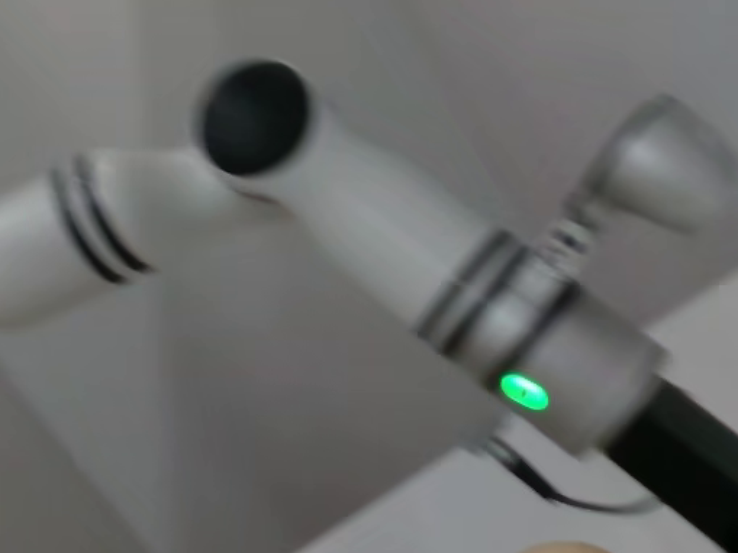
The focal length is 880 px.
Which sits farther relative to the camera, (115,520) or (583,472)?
(115,520)

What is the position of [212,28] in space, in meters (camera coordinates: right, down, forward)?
(-0.132, -0.211, 0.741)

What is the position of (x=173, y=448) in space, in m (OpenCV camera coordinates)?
(-0.214, 0.188, 0.962)

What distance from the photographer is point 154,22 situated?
733mm

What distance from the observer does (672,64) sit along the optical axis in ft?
2.392

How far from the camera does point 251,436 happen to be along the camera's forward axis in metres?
0.969

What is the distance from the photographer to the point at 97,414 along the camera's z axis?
92.3 centimetres

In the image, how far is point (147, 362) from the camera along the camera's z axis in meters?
0.908

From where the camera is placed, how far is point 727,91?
72.8 centimetres

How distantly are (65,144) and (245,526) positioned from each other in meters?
0.497

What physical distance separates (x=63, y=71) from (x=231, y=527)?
1.818ft

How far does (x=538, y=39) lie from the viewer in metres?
0.746

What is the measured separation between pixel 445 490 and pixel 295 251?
0.899 ft

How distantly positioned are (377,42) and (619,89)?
0.693 feet

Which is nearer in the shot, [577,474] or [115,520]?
[577,474]

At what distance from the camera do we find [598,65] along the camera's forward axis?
746mm

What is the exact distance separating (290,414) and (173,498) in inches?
6.70

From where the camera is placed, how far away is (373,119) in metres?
0.795

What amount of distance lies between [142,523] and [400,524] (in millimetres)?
385

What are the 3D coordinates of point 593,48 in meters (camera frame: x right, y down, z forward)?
(0.187, -0.191, 0.736)
